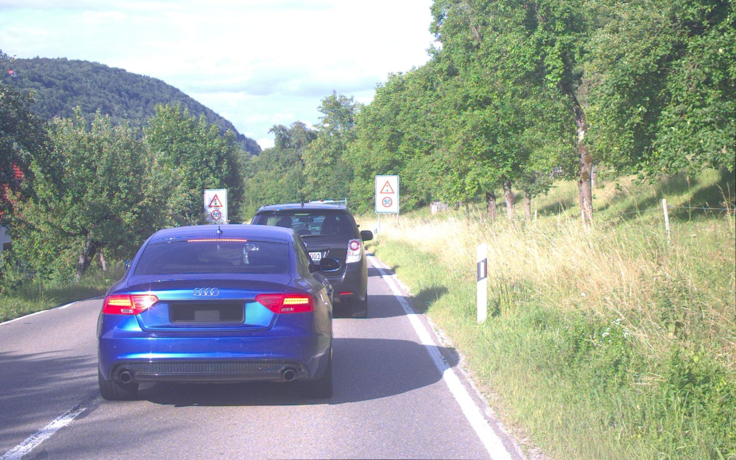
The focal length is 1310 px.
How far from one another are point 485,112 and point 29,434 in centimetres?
3524

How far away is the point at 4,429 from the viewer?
919 centimetres

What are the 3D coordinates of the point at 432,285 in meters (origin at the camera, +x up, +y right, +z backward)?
(-1.08, 1.23, -23.93)

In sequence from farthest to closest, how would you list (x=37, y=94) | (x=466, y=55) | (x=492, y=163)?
(x=466, y=55) → (x=492, y=163) → (x=37, y=94)

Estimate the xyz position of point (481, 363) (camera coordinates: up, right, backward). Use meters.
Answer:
(-1.37, 1.15, -13.05)

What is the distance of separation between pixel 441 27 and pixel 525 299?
3158 centimetres

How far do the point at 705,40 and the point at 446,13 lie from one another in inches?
863

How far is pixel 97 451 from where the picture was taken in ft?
27.6

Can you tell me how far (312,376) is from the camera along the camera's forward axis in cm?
952

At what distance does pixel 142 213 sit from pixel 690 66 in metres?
26.4

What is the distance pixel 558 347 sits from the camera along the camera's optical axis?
11.8 metres

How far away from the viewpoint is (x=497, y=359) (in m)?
12.8

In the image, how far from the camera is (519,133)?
43.2 meters

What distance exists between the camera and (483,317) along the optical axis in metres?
17.4

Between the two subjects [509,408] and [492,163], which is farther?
[492,163]

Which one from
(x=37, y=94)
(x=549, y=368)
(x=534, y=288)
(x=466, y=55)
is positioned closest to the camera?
(x=549, y=368)

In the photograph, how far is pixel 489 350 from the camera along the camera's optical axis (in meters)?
13.5

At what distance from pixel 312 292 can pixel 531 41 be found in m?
21.6

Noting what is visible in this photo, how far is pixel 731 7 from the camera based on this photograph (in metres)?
24.1

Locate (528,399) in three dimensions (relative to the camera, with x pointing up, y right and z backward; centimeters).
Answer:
(-131, 124, -997)

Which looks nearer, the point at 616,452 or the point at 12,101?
the point at 616,452

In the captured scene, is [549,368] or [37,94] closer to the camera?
[549,368]

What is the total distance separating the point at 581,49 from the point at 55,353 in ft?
62.8
